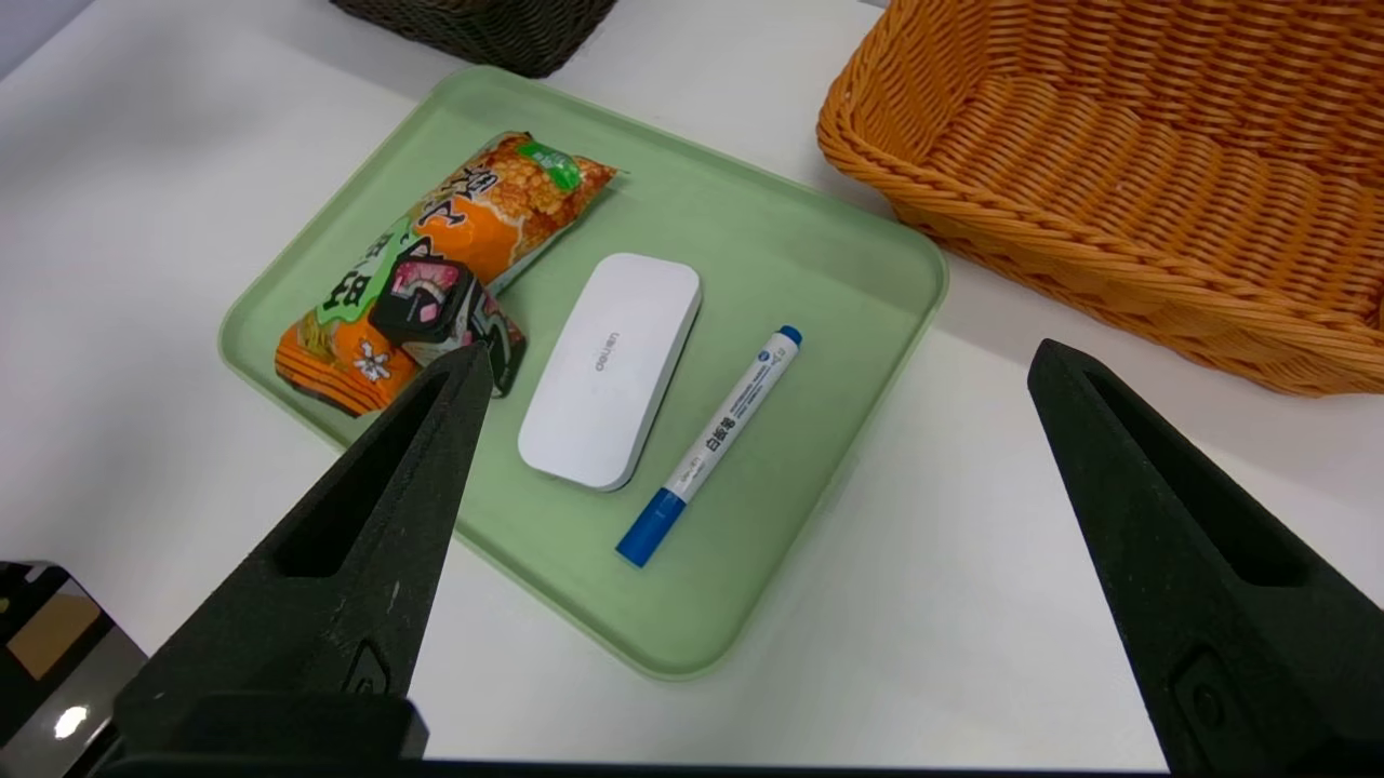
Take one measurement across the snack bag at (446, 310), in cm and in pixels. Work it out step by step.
Physical size ≈ 19.2 cm
Opposite edges: (346, 411), (595, 162)
Size in the image = √((595 − 346)² + (411 − 162)²) = 352 px
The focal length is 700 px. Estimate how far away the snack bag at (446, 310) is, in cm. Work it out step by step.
Distance = focal length × physical size ÷ size in the image = 700 × 19.2 ÷ 352 = 38.2 cm
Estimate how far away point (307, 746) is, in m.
0.053
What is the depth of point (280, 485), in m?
0.398
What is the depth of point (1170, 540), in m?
0.080
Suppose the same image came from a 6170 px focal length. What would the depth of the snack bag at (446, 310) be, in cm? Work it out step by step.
Distance = focal length × physical size ÷ size in the image = 6170 × 19.2 ÷ 352 = 336.5 cm
